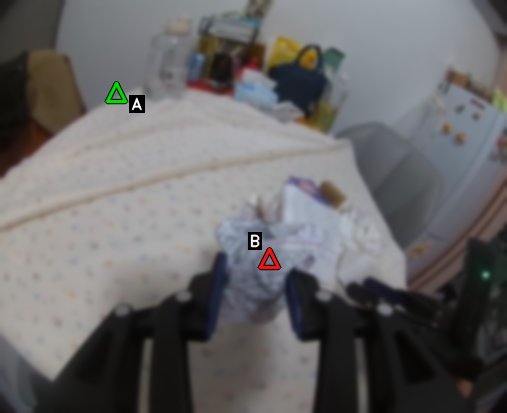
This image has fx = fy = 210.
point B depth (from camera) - 10.5cm
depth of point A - 92.7cm
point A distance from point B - 138.8cm
